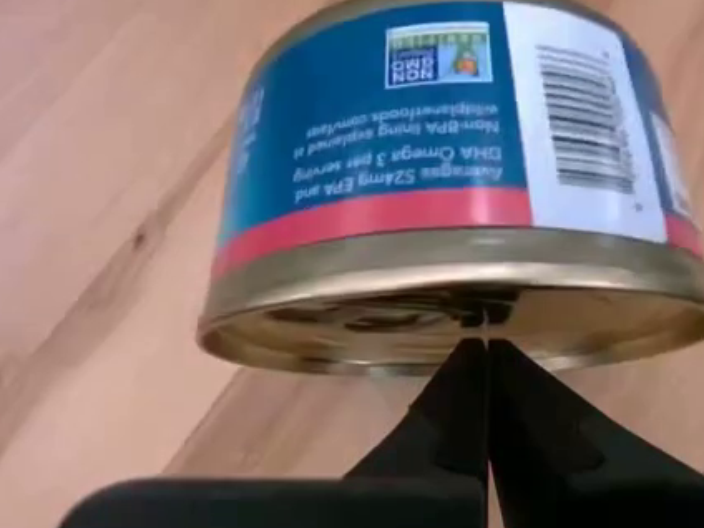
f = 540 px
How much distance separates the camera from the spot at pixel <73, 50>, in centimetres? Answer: 17.8
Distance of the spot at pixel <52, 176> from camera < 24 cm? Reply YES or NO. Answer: YES
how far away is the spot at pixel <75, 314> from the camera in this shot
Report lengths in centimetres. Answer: 16.2
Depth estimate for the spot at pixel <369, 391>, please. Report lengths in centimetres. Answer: 14.4
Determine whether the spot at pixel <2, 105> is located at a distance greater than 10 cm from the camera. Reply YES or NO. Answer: YES
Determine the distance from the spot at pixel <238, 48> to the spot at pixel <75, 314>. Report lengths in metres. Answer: 0.091
